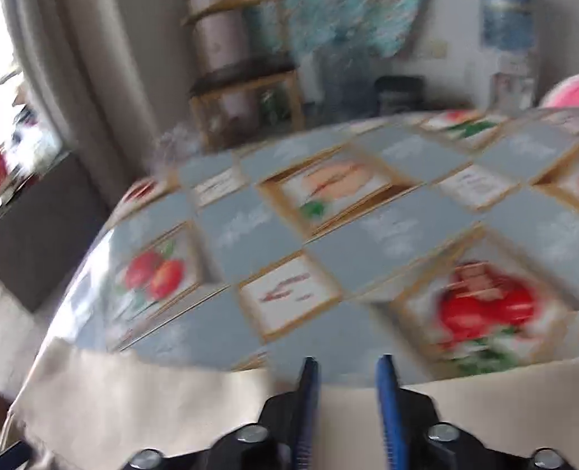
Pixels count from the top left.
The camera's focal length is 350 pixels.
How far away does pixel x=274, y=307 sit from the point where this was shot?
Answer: Pixel x=274, y=307 sits about 25.9 centimetres away.
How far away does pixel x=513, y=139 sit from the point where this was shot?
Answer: Pixel x=513, y=139 sits about 34.6 centimetres away.
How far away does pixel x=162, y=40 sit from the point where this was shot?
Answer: Pixel x=162, y=40 sits about 137.5 centimetres away.
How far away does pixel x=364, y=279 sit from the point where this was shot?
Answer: Pixel x=364, y=279 sits about 25.9 centimetres away.
